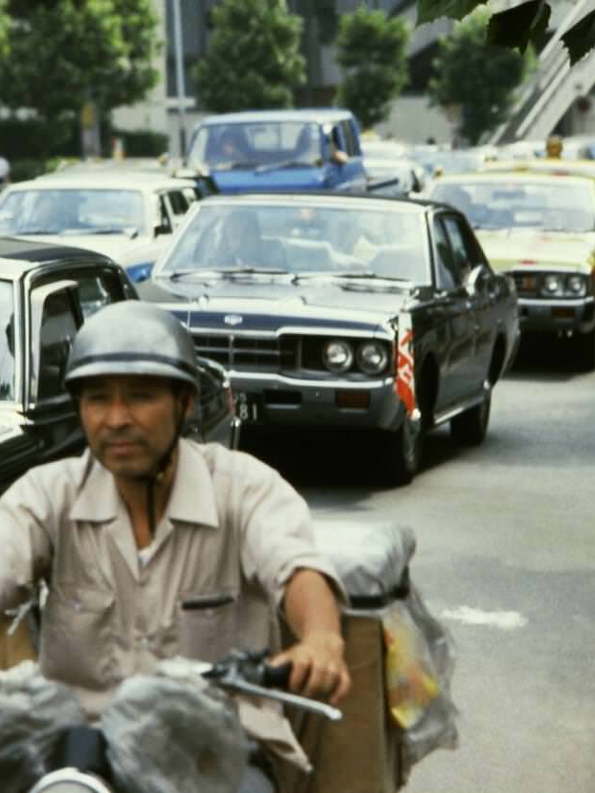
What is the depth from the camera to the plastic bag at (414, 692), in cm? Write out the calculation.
Edge pixels: (410, 586), (423, 759)
True size across the line of sight ≈ 32.6 cm
Apparent size = √((423 − 410)² + (759 − 586)²) = 173 px
Focal length ≈ 2210 px
Depth = focal length × true size ÷ apparent size = 2210 × 32.6 ÷ 173 = 416.5 cm
